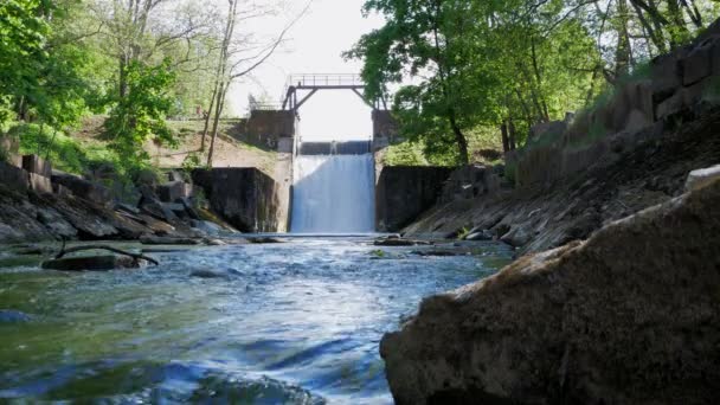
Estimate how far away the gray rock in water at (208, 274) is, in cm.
548.8
